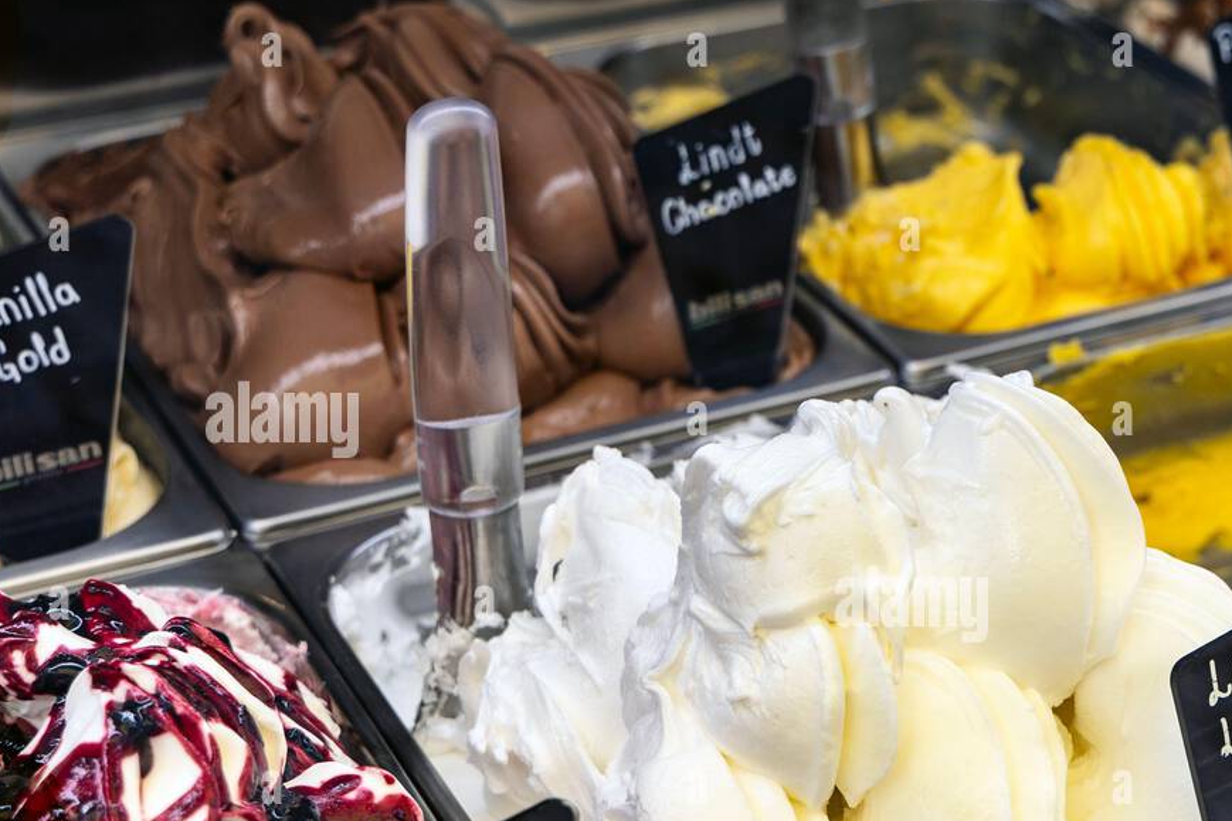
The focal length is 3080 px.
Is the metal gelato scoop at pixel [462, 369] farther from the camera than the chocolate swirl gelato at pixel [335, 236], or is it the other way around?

chocolate swirl gelato

